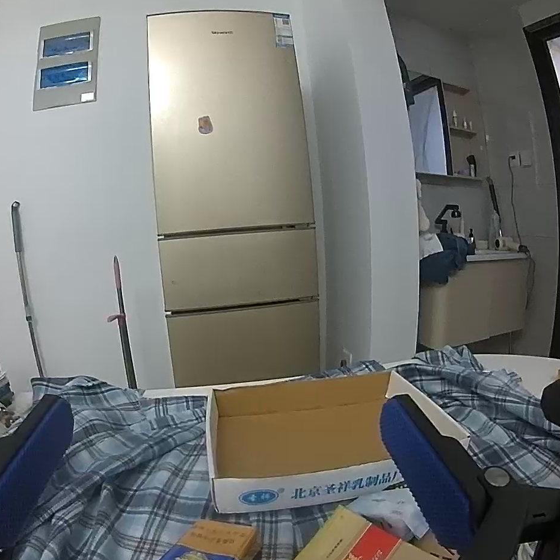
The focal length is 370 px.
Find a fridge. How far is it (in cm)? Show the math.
Position in the image: (229, 145)
Edge pixels: (155, 201), (311, 190)
Size in the image = √((311 − 155)² + (201 − 190)²) = 156 px
Physical size ≈ 51.6 cm
Distance from the camera = focal length × physical size / size in the image = 370 × 51.6 / 156 = 122.4 cm
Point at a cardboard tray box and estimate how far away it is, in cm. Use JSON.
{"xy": [293, 444], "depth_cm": 37.2}
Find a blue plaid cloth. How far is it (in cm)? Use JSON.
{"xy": [129, 487], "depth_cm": 30.9}
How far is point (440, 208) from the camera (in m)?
1.81
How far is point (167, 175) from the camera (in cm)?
113.0
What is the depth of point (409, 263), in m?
1.37
